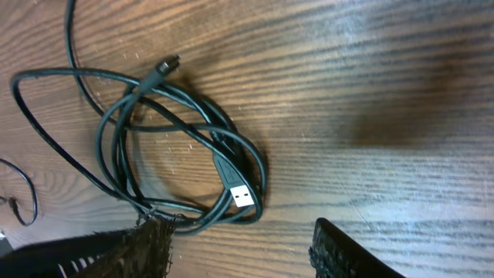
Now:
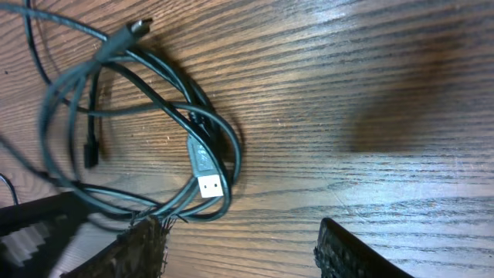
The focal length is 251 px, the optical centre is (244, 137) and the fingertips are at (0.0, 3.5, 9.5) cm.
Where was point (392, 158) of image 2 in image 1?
[418, 178]
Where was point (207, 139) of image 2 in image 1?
[230, 155]
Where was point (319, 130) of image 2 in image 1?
[343, 147]
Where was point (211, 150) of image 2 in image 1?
[235, 164]
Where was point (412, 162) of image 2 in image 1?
[438, 183]
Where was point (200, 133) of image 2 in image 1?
[222, 150]
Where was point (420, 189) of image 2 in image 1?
[446, 210]
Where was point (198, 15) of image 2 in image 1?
[229, 32]
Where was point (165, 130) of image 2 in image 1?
[187, 139]
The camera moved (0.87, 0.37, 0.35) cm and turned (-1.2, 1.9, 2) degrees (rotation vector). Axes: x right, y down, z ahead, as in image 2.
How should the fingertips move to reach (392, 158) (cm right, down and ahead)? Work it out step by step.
Match in image 1: (418, 178)
Lens distortion: small
Without the rotation = (418, 178) rotated by (1.2, -1.9, -2) degrees = (407, 166)
Disparity in x = 407 − 392 = 15 px
Pixels from centre = 407 − 244 = 163 px
Depth = (focal length × move right − pixels from centre × move ahead) / disparity = (251 × 0.87 − 163 × 0.35) / 15 = (218.37 − 57.05) / 15 = 161.32 / 15 = 10.8 cm
Right of the camera = (x − centre x) × depth / focal length = (392 − 244) × 10.8 / 251 = 6.4 cm
Down from the camera = (y − centre y) × depth / focal length = (158 − 137) × 10.8 / 251 = 0.9 cm
From the fingertips = (right, down, depth) − fingertips = (6.4, 0.9, 10.8) − (0.0, 3.5, 9.5) = (6.4, -2.6, 1.3) cm
Would the fingertips close on that exact spot? no
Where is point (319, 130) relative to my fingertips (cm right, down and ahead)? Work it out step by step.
Match in image 1: (343, 147)
Lens distortion: small
Without the rotation = (343, 147) rotated by (1.2, -1.9, -2) degrees = (334, 138)
Disparity in x = 334 − 319 = 15 px
Pixels from centre = 334 − 244 = 90 px
Depth = (focal length × move right − pixels from centre × move ahead) / disparity = (251 × 0.87 − 90 × 0.35) / 15 = (218.37 − 31.5) / 15 = 186.87 / 15 = 12.5 cm
Right of the camera = (x − centre x) × depth / focal length = (319 − 244) × 12.5 / 251 = 3.7 cm
Down from the camera = (y − centre y) × depth / focal length = (130 − 137) × 12.5 / 251 = -0.3 cm
From the fingertips = (right, down, depth) − fingertips = (3.7, -0.3, 12.5) − (0.0, 3.5, 9.5) = (3.7, -3.8, 3.0) cm
Would the fingertips close on that exact spot? no
